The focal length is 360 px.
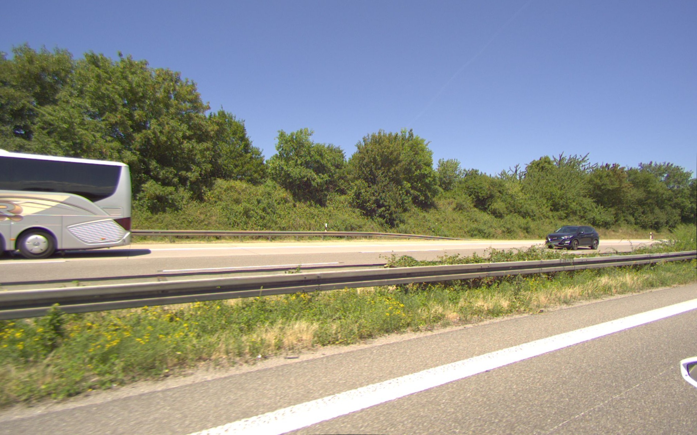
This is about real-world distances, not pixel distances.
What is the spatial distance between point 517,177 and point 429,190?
21.2 m

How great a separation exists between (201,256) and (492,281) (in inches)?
412

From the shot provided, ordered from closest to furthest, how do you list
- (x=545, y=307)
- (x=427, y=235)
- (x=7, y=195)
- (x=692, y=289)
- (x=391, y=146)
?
(x=545, y=307) < (x=692, y=289) < (x=7, y=195) < (x=427, y=235) < (x=391, y=146)

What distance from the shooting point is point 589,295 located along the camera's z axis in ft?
24.8

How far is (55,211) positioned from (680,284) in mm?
19221

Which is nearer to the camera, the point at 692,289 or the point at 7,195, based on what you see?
the point at 692,289

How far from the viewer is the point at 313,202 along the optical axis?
32.1 meters

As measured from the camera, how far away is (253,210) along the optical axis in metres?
27.7

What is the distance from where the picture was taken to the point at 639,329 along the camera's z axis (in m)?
5.21

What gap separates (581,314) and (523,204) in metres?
44.9

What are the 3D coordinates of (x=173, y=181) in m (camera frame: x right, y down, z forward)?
(-7.22, -1.50, 14.51)

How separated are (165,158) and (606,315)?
2964cm

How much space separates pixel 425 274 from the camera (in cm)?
676

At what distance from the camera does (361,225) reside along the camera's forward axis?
3186cm

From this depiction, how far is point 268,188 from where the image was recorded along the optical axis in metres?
29.8

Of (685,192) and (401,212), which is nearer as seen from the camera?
(401,212)

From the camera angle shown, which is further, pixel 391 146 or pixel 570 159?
pixel 570 159

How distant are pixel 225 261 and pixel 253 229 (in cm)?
1111

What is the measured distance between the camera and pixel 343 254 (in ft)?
52.1

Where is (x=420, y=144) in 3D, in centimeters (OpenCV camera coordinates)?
(749, -780, 3847)

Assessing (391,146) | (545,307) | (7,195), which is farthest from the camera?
(391,146)

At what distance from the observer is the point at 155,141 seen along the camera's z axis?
26.0 metres

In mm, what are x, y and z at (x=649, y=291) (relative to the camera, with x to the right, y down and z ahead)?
(6775, 1555, 8129)
